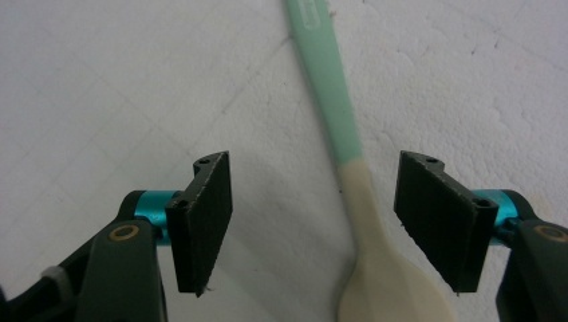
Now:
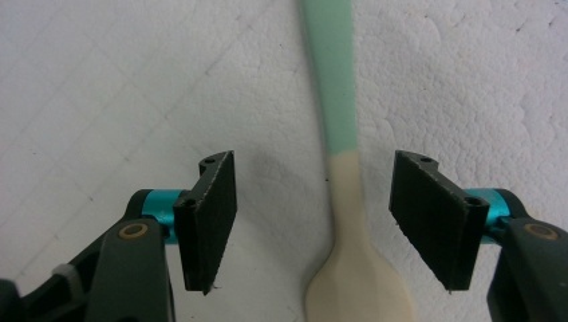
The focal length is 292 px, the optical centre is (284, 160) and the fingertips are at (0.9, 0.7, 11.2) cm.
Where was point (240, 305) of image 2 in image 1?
out of view
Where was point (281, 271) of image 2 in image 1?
[310, 293]
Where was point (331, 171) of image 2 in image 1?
[343, 181]
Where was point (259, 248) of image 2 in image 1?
[283, 270]
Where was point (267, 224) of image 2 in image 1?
[288, 243]
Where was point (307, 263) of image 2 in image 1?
[334, 277]
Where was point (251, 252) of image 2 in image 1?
[276, 276]
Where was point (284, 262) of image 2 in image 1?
[311, 282]
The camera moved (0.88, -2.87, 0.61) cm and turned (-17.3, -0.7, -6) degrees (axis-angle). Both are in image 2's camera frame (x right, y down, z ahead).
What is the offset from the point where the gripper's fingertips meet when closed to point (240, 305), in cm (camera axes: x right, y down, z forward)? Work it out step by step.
In image 1: out of view, so can't triangulate
Depth ~ 12.2 cm
Right of the camera = (x - centre x) * depth / focal length = (240 - 284) * 12.2 / 292 = -1.8 cm
Down from the camera = (y - centre y) * depth / focal length = (305 - 160) * 12.2 / 292 = 6.1 cm
Offset = (right, down, depth) - fingertips = (-1.8, 6.1, 12.2) - (0.9, 0.7, 11.2) = (-2.7, 5.4, 1.0) cm
Between the fingers? no
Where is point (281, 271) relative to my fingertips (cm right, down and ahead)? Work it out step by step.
In image 1: (310, 293)
Lens distortion: small
Corrected for the turn = (310, 293) rotated by (17.3, 0.7, 6) degrees = (303, 199)
Disparity in y = 199 - 271 = -72 px
Pixels from centre = 199 - 160 = 39 px
Depth = (focal length * move down - pixels from centre * move ahead) / disparity = (292 * (-2.87) - 39 * 0.61) / (-72) = (-838.04 - 23.79) / (-72) = -861.83 / (-72) = 12.0 cm
Right of the camera = (x - centre x) * depth / focal length = (281 - 284) * 12.0 / 292 = -0.1 cm
Down from the camera = (y - centre y) * depth / focal length = (271 - 160) * 12.0 / 292 = 4.6 cm
Offset = (right, down, depth) - fingertips = (-0.1, 4.6, 12.0) - (0.9, 0.7, 11.2) = (-1.0, 3.9, 0.8) cm
Between the fingers? no
